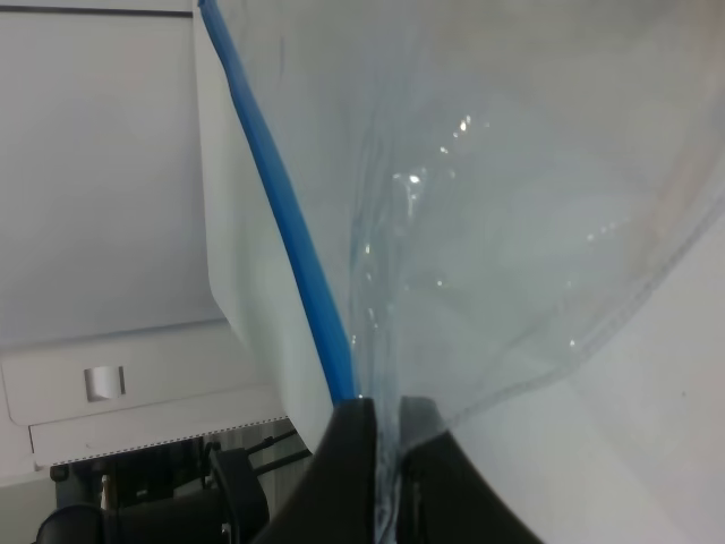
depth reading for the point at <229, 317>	83.3 centimeters
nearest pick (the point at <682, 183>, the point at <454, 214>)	The point at <682, 183>
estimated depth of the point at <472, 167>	31.1 centimeters
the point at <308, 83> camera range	48.9 centimeters
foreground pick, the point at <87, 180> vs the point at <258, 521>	The point at <258, 521>
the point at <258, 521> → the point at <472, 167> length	40.8 centimeters
